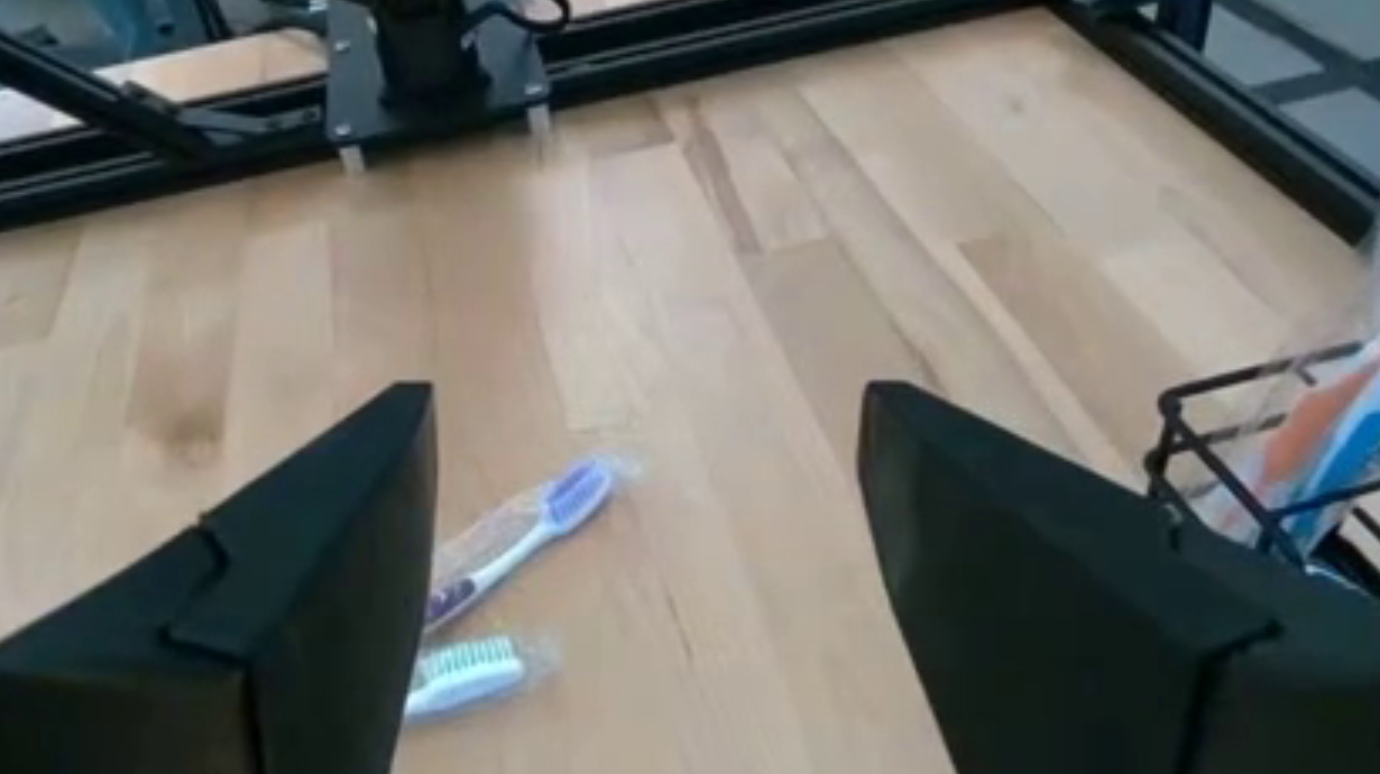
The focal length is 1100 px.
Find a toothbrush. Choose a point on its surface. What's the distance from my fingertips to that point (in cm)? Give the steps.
Where the fingertips would meet: pixel (666, 428), depth ≈ 10.9 cm
Toothbrush: pixel (577, 493), depth ≈ 39.7 cm
Ahead = object depth - fingertip depth = 39.7 - 10.9 = 28.8 cm
Right of the fingertips ≈ -0.4 cm
Down from the fingertips ≈ 7.2 cm
Straight-line distance = √(ahead² + right² + down²) = √(28.8² + (-0.4)² + 7.2²) = 29.7 cm
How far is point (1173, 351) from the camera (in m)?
0.42
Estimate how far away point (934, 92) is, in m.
0.59
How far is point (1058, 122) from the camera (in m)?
0.55
